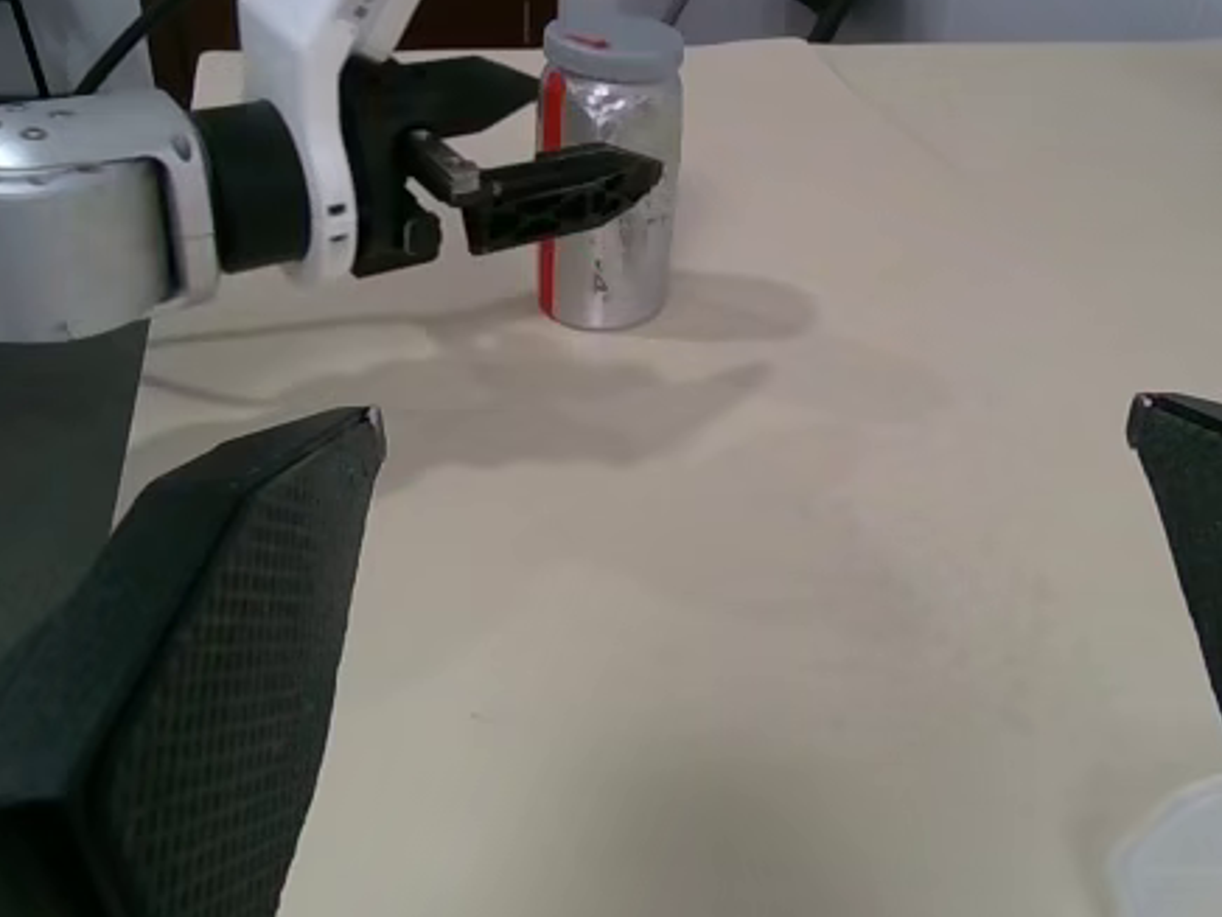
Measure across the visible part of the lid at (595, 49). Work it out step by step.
Actual span ≈ 4.8 cm
Endpoints: (545, 49), (682, 49)
Span in pixels = 682 − 545 = 137 px
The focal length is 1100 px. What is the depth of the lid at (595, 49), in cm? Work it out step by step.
Distance from the camera = focal length × actual span ÷ span in pixels = 1100 × 4.8 ÷ 137 = 38.5 cm
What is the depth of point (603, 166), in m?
0.350
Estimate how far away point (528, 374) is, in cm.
41.1
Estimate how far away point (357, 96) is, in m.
0.307
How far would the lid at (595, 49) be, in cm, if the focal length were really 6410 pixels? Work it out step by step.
Distance from the camera = focal length × actual span ÷ span in pixels = 6410 × 4.8 ÷ 137 = 224.6 cm
